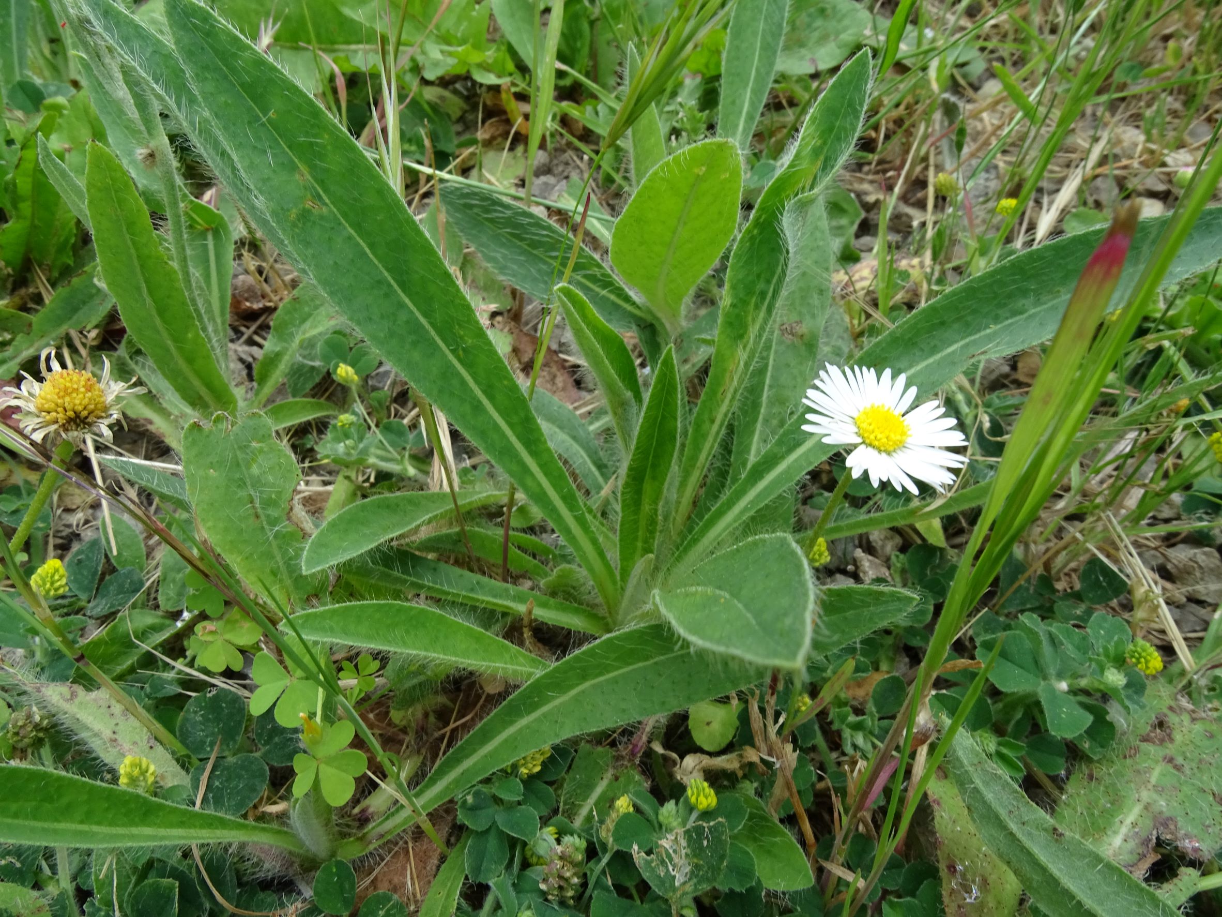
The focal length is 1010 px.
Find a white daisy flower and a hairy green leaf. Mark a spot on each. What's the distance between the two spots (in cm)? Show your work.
White daisy flower: at (884, 428), depth ≈ 13.9 cm
Hairy green leaf: at (150, 287), depth ≈ 15.8 cm
Gap across the image ≈ 11.2 cm
Depth gap = 15.8 - 13.9 = 1.9 cm
Straight-line distance = √(gap across the image² + depth gap²) = √(11.2² + 1.9²) = 11.4 cm
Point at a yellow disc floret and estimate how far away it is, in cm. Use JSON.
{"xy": [71, 400], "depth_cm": 15.6}
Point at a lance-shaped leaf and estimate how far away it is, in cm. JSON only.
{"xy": [766, 264], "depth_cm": 14.8}
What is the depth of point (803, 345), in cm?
17.2
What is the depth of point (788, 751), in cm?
14.6
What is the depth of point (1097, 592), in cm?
17.3
